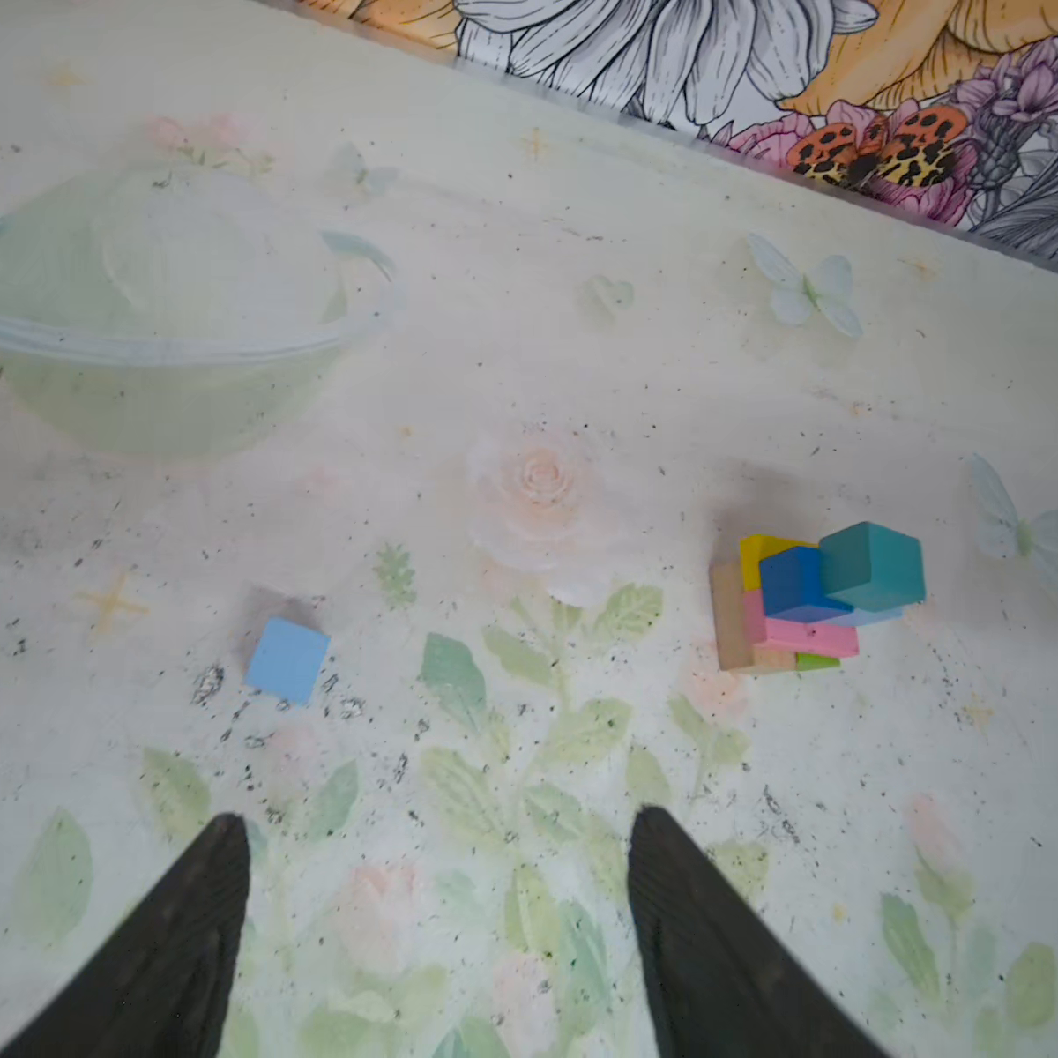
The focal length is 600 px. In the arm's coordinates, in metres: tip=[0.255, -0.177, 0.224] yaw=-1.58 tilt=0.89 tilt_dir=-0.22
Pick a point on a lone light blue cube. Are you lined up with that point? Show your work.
Lone light blue cube: pixel (290, 659)
Spot straight below the gripper: (324, 802)
Error right in the picture ≈ -0.023 m
Error up in the picture ≈ 0.057 m
Picture right, in the arm's axes = (cos(yaw), sin(yaw)) = (cos(-1.58), sin(-1.58)) = (-0.009, -1.000)
Picture up, in the arm's axes = (-sin(yaw), cos(yaw)) = (1.000, -0.009)
Move = error right · picture right + error up · picture up = -0.023 · (-0.009, -1.000) + 0.057 · (1.000, -0.009) = (0.057, 0.022) m
Target = tip + move = (0.255, -0.177) + (0.057, 0.022) = (0.312, -0.155) m
Length of the move = √(0.057² + 0.022²) = 0.061 m
Lined up (within 0.02 m)? 0.061 ≥ 0.02, so no
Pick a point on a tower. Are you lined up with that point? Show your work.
Tower: pixel (810, 597)
Spot straight below the gripper: (324, 802)
Error right in the picture ≈ 0.229 m
Error up in the picture ≈ 0.087 m
Picture right, in the arm's axes = (cos(yaw), sin(yaw)) = (cos(-1.58), sin(-1.58)) = (-0.009, -1.000)
Picture up, in the arm's axes = (-sin(yaw), cos(yaw)) = (1.000, -0.009)
Move = error right · picture right + error up · picture up = 0.229 · (-0.009, -1.000) + 0.087 · (1.000, -0.009) = (0.085, -0.230) m
Target = tip + move = (0.255, -0.177) + (0.085, -0.230) = (0.340, -0.407) m
Length of the move = √(0.085² + (-0.230)²) = 0.245 m
Lined up (within 0.02 m)? 0.245 ≥ 0.02, so no
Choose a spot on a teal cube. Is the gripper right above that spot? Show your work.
Teal cube: pixel (872, 562)
Spot straight below the gripper: (324, 802)
Error right in the picture ≈ 0.236 m
Error up in the picture ≈ 0.095 m
Picture right, in the arm's axes = (cos(yaw), sin(yaw)) = (cos(-1.58), sin(-1.58)) = (-0.009, -1.000)
Picture up, in the arm's axes = (-sin(yaw), cos(yaw)) = (1.000, -0.009)
Move = error right · picture right + error up · picture up = 0.236 · (-0.009, -1.000) + 0.095 · (1.000, -0.009) = (0.093, -0.237) m
Target = tip + move = (0.255, -0.177) + (0.093, -0.237) = (0.348, -0.414) m
Length of the move = √(0.093² + (-0.237)²) = 0.255 m
Lined up (within 0.02 m)? 0.255 ≥ 0.02, so no
